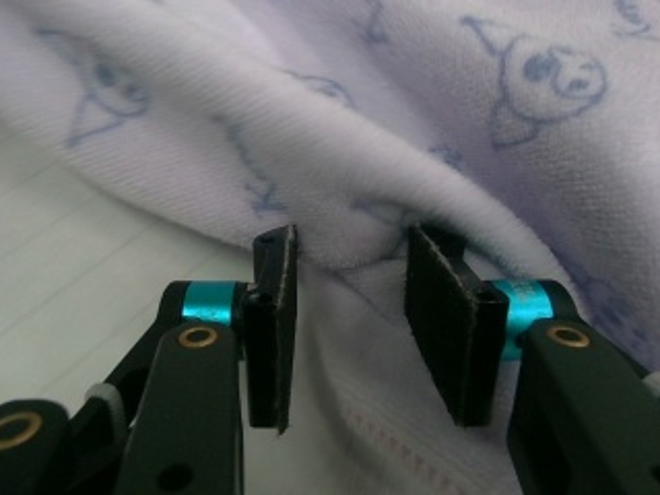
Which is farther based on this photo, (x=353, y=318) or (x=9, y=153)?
(x=9, y=153)

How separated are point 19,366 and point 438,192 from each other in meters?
0.103

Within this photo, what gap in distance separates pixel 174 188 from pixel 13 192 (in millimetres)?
60

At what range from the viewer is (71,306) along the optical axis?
4.35 inches

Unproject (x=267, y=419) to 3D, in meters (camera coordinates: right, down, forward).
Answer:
(-0.011, 0.031, 0.079)

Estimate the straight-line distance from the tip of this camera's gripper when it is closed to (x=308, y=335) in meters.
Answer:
0.018

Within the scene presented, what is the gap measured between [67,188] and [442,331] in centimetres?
11.3

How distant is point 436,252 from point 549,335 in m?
0.025

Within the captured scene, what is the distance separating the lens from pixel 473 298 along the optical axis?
0.073m

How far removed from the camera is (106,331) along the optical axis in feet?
0.356

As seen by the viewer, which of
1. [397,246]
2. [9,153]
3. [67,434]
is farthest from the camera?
[9,153]

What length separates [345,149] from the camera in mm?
84

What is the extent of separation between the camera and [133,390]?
0.213ft

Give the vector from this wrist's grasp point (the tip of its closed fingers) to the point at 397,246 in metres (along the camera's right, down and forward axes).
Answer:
(0.012, -0.007, -0.014)

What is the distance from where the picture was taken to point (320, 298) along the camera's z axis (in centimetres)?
11.1

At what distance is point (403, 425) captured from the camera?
101mm

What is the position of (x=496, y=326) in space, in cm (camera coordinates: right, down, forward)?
(2.7, 1.3, 7.3)

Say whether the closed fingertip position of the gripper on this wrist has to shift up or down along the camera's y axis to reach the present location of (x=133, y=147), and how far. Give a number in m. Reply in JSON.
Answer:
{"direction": "up", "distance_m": 0.030}

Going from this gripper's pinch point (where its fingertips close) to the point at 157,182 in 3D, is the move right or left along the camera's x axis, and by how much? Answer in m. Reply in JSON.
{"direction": "left", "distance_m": 0.043}

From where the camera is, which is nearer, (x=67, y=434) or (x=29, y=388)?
(x=67, y=434)

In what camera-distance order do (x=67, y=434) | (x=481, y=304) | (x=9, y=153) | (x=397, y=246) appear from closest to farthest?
(x=67, y=434) < (x=481, y=304) < (x=397, y=246) < (x=9, y=153)

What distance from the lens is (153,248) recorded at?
0.396 ft

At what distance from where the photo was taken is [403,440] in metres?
0.101

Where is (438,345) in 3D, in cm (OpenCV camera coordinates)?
(1.9, 1.8, 8.2)

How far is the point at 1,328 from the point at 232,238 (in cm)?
6.1

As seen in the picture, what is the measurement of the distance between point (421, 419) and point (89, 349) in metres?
0.079

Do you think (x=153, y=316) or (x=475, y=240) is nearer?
(x=475, y=240)
